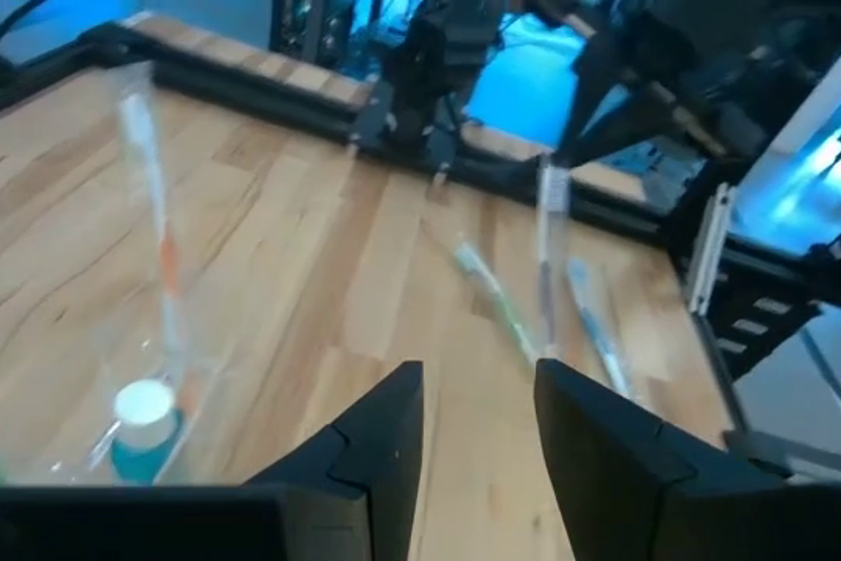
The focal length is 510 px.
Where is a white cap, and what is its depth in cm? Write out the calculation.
Location: (147, 399)
Edges: (142, 381), (146, 449)
Apparent span = sqrt((146 - 142)^2 + (449 - 381)^2) = 68 px
True span: about 2.9 cm
Depth = focal length * true span / apparent span = 510 * 2.9 / 68 = 21.8 cm
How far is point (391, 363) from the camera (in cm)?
38.9
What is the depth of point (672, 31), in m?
0.30
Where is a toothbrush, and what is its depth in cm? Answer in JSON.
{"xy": [580, 278], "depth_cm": 53.7}
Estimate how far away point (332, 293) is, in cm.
42.4
